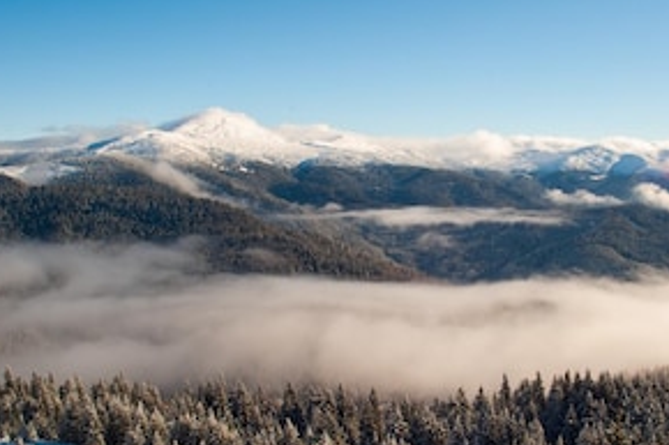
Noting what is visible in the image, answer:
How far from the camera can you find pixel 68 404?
7308cm

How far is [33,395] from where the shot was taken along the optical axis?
8331cm

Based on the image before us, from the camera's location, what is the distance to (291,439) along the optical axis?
65084mm

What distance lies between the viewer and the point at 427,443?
75712 millimetres

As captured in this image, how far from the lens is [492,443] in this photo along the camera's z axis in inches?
2807

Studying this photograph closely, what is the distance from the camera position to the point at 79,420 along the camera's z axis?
67.2 meters

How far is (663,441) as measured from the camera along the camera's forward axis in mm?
52669

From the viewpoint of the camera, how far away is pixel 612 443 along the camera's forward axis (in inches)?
1111
